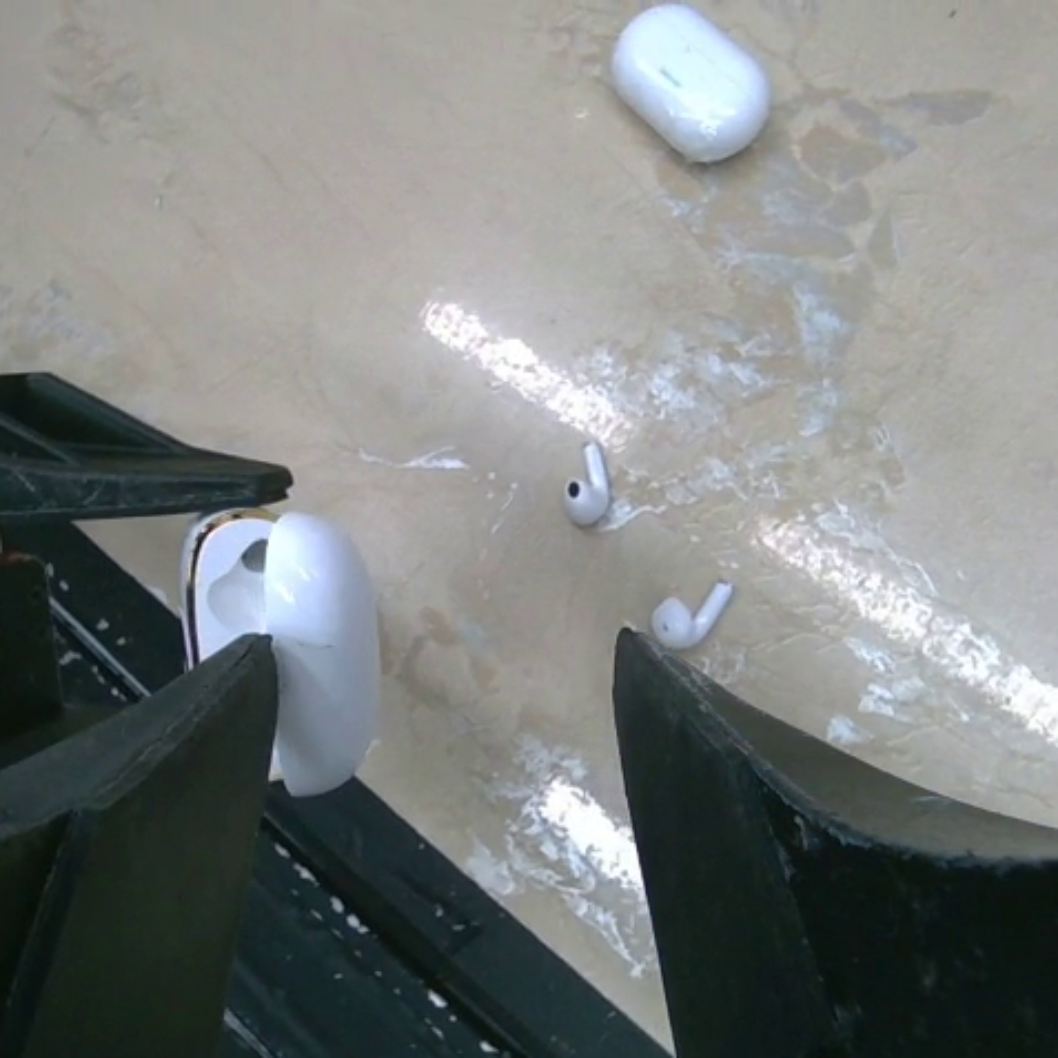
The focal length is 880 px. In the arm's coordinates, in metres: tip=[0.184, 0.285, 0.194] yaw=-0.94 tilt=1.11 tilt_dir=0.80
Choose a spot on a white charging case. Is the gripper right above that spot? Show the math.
White charging case: at (287, 577)
Where the gripper would land: (599, 692)
Error right in the image: about -0.026 m
Error up in the image: about 0.013 m
Image right, in the arm's axes = (cos(yaw), sin(yaw)) = (cos(-0.94), sin(-0.94)) = (0.590, -0.808)
Image up, in the arm's axes = (-sin(yaw), cos(yaw)) = (0.808, 0.590)
Move = error right * image right + error up * image up = -0.026 * (0.590, -0.808) + 0.013 * (0.808, 0.590) = (-0.005, 0.029) m
New position = tip + move = (0.184, 0.285) + (-0.005, 0.029) = (0.179, 0.314) m
Length of the move = sqrt((-0.005)^2 + 0.029^2) = 0.029 m
Lined up (within 0.02 m)? 0.029 >= 0.02, so no
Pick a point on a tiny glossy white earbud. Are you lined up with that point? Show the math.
Tiny glossy white earbud: at (588, 497)
Where the gripper would land: (599, 692)
Error right in the image: about 0.001 m
Error up in the image: about 0.069 m
Image right, in the arm's axes = (cos(yaw), sin(yaw)) = (cos(-0.94), sin(-0.94)) = (0.590, -0.808)
Image up, in the arm's axes = (-sin(yaw), cos(yaw)) = (0.808, 0.590)
Move = error right * image right + error up * image up = 0.001 * (0.590, -0.808) + 0.069 * (0.808, 0.590) = (0.056, 0.040) m
New position = tip + move = (0.184, 0.285) + (0.056, 0.040) = (0.240, 0.325) m
Length of the move = sqrt(0.056^2 + 0.040^2) = 0.069 m
Lined up (within 0.02 m)? 0.069 >= 0.02, so no
